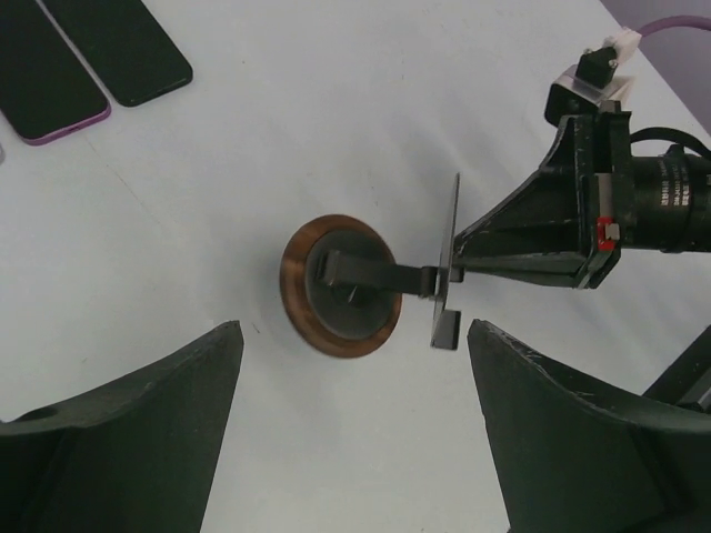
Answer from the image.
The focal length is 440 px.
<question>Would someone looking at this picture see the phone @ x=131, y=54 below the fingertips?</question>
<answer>No</answer>
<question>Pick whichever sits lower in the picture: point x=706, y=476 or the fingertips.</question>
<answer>Point x=706, y=476</answer>
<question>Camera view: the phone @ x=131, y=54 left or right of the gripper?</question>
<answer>Left</answer>
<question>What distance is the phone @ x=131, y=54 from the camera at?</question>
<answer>14.7 inches</answer>
